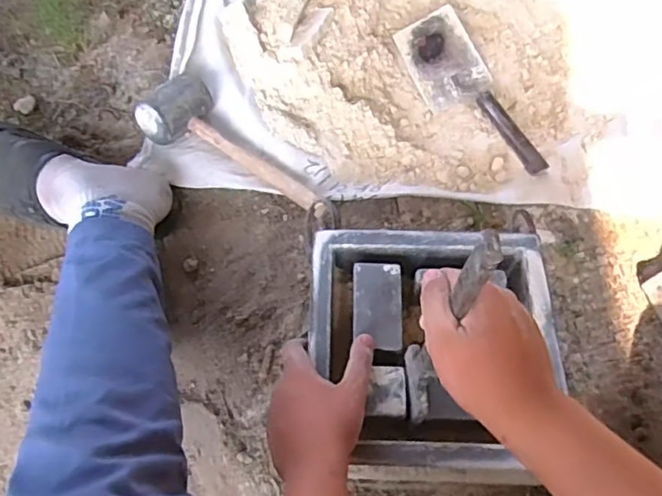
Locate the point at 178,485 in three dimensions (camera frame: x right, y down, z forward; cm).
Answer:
(-12.7, 19.7, 49.4)

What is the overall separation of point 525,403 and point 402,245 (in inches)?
11.02

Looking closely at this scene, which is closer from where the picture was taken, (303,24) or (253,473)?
(253,473)

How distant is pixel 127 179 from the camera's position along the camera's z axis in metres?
0.709

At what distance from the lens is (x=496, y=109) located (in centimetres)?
82.1

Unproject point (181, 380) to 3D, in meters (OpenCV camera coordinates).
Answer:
(-0.178, 0.157, 0.706)

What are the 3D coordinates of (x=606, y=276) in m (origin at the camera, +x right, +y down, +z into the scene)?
(0.348, 0.036, 0.766)

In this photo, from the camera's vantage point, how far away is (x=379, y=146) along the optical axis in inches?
32.61

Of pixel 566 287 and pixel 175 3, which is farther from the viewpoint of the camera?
pixel 175 3

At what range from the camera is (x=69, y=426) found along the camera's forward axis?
1.488 ft

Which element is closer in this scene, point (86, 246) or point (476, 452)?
point (476, 452)

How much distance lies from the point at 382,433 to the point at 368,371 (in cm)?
9.4

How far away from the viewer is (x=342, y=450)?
0.496 meters

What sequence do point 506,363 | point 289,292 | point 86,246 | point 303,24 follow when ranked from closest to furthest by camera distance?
point 506,363, point 86,246, point 289,292, point 303,24

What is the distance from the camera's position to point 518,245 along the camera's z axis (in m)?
0.644

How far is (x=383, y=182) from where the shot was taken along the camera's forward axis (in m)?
0.810

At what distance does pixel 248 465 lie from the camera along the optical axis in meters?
0.664

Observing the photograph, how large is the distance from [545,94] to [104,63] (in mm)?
664

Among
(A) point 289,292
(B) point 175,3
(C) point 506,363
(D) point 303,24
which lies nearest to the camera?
(C) point 506,363

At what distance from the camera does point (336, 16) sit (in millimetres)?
885

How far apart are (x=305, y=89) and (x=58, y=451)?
0.590 metres

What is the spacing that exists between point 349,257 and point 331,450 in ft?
0.748

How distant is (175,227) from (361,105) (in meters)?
0.309
